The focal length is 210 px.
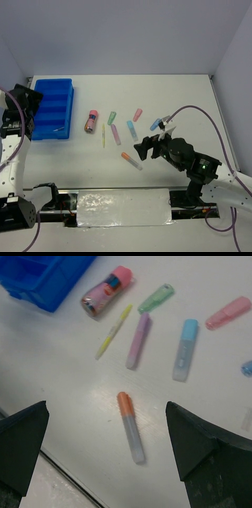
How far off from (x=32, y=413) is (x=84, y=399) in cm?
27.2

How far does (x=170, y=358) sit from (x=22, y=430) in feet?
1.02

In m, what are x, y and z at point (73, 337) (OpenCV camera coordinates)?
(-0.116, -0.099, 0.449)

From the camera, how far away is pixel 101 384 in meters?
0.39

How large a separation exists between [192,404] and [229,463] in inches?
11.07

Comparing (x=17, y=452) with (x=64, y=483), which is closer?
(x=17, y=452)

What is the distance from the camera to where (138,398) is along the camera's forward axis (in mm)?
366

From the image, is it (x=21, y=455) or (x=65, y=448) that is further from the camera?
(x=65, y=448)

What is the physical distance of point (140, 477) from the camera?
319mm

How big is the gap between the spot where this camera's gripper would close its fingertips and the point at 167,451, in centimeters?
21.1

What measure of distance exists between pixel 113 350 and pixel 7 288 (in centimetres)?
34.9

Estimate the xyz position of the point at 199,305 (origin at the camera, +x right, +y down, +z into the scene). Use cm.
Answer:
(14.2, -14.8, 40.4)

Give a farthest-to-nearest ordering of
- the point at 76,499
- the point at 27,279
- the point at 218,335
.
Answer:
the point at 27,279 > the point at 218,335 > the point at 76,499

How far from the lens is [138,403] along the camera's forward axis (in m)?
0.36

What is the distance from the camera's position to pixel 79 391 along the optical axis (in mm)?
397

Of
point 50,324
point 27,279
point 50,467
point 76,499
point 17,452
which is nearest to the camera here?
point 17,452

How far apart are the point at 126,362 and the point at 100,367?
0.06m

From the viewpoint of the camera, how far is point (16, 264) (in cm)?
53.7

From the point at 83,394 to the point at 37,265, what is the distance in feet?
1.21

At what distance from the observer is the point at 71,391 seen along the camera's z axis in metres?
0.40

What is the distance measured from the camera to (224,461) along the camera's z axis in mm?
72

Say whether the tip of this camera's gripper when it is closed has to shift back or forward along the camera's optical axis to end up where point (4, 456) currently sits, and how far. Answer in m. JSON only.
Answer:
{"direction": "back", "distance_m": 0.059}

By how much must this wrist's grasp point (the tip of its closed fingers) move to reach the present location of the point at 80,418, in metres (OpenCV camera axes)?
(-0.071, 0.049, 0.228)

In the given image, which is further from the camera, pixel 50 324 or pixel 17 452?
pixel 50 324

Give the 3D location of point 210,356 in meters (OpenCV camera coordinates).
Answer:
(0.145, -0.044, 0.363)

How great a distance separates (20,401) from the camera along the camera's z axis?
0.42m

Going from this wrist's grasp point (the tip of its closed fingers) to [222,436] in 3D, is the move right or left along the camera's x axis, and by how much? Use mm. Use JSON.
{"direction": "right", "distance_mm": 54}
